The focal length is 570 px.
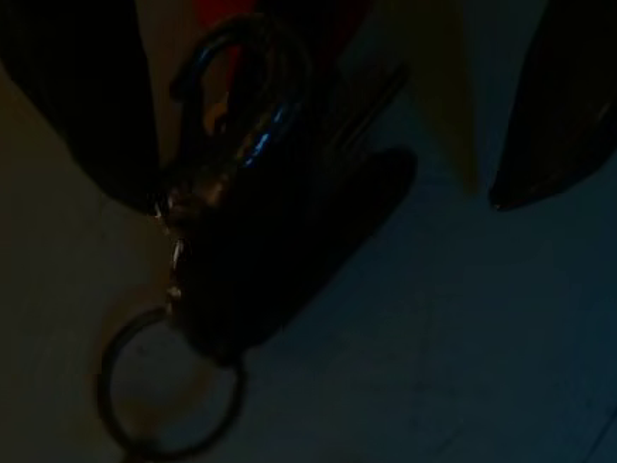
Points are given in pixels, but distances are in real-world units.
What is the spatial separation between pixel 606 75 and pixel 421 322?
2.08 inches

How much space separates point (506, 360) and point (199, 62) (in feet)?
0.250

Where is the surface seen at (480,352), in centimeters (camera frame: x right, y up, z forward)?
(3.2, -2.3, 10.7)

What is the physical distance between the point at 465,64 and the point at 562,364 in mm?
58

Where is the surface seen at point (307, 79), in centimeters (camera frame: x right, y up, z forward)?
(0.0, 2.3, 8.7)

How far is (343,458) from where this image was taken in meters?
0.107

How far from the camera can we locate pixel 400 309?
4.23 inches

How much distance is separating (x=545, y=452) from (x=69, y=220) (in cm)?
10.2

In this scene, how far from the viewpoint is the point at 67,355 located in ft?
0.366

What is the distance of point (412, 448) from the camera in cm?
10.7

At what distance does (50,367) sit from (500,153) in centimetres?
9.7

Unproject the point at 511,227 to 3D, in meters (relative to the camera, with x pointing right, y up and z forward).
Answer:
(0.037, 0.001, 0.107)

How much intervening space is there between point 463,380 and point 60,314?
8.0 cm

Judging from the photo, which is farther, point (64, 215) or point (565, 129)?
point (64, 215)

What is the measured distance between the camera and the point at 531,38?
0.094m

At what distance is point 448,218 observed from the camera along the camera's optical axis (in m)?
0.108

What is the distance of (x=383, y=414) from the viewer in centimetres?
10.7

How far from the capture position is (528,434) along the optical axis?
106 millimetres

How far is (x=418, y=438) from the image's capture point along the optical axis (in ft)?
0.352
